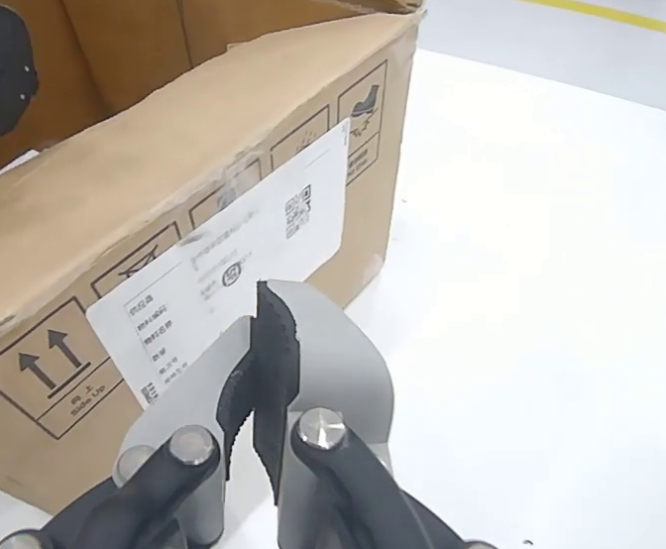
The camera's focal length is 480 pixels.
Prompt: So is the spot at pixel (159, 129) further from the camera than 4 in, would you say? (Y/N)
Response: Y.

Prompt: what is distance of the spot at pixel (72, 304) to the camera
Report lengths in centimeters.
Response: 12.7 cm.

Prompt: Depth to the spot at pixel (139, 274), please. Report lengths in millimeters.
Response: 143 mm.

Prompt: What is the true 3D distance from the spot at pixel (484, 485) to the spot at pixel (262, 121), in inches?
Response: 7.9 in.

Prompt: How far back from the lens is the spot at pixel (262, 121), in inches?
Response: 6.5 in.

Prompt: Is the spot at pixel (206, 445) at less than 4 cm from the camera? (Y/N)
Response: N.

